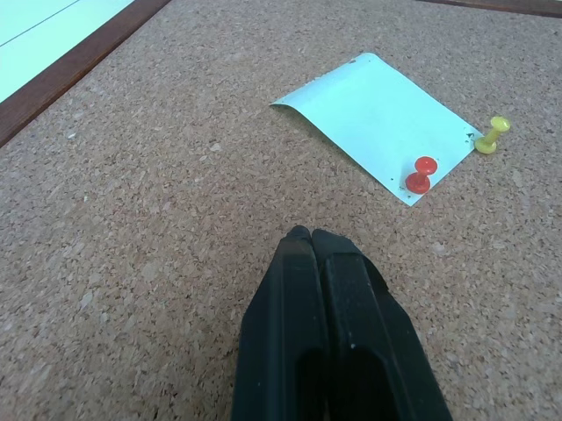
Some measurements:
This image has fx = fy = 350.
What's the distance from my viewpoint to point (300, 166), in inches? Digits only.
5.0

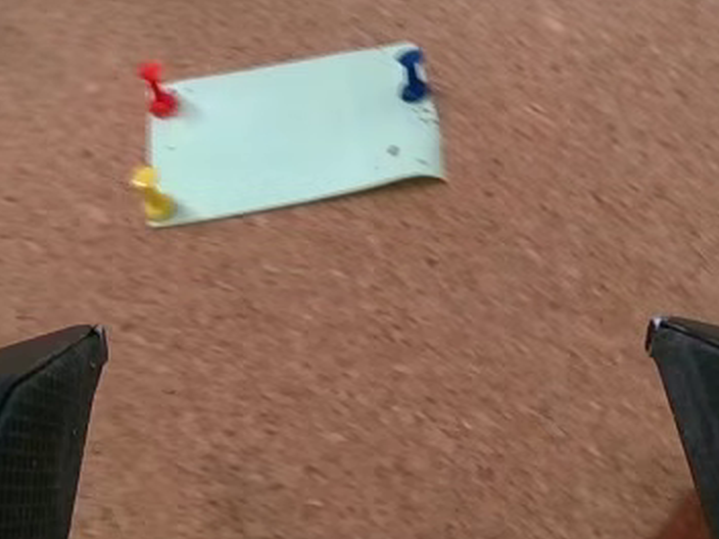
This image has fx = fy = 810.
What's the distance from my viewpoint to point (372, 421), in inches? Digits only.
6.4

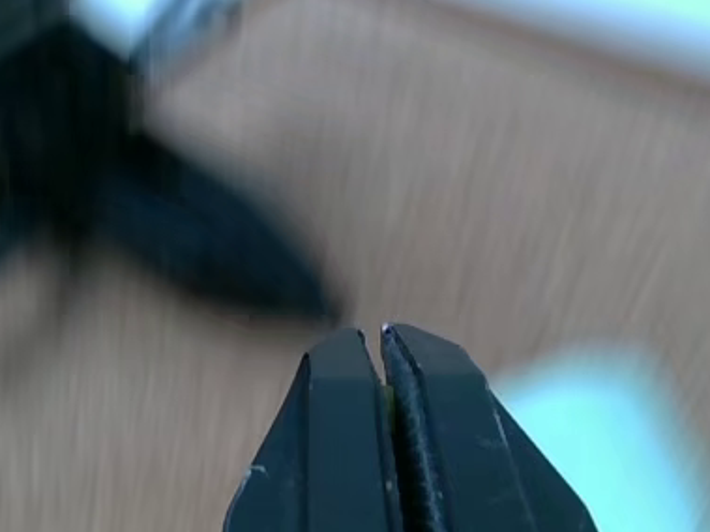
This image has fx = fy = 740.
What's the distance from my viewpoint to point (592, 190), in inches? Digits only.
7.9

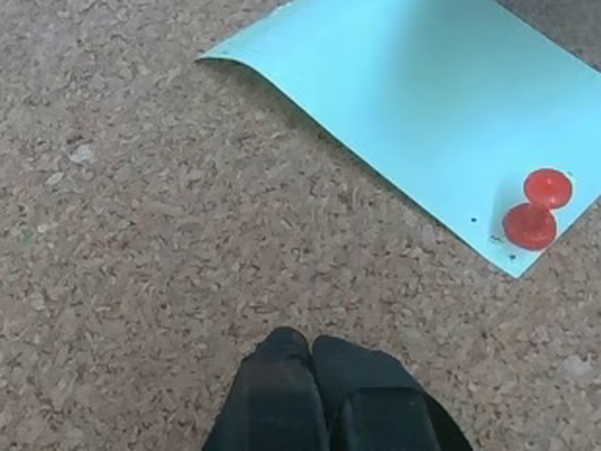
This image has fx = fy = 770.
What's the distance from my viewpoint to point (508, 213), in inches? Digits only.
4.9

